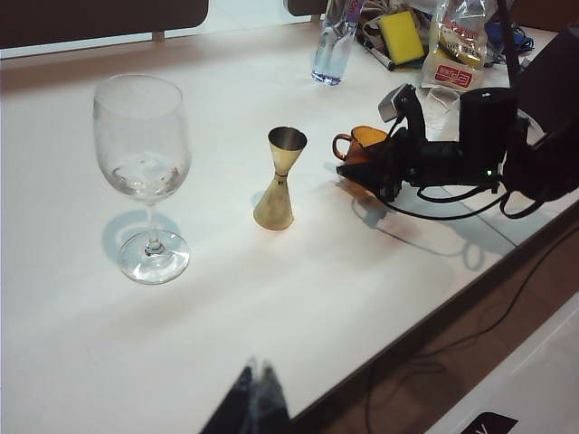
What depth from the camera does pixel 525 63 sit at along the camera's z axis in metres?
1.020

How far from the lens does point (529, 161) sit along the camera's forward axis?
456mm

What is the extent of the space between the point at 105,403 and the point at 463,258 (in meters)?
0.445

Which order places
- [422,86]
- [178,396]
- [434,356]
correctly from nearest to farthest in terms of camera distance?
[178,396], [422,86], [434,356]

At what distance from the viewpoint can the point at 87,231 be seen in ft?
1.530

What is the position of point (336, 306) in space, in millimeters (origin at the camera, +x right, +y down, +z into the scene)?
(43, 99, 459)

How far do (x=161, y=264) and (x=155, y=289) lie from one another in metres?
0.030

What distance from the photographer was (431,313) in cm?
47.7

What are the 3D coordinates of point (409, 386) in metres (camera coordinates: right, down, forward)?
(0.303, 0.456, 1.116)

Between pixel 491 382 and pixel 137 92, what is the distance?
441 millimetres

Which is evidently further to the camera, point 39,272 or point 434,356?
point 434,356

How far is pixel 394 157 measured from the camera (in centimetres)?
52.4

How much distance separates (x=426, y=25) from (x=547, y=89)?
291 mm

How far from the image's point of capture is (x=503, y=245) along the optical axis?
58.1 centimetres

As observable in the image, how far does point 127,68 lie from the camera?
71.2 cm

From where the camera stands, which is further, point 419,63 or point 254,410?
point 419,63

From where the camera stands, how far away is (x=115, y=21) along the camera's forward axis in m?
0.712
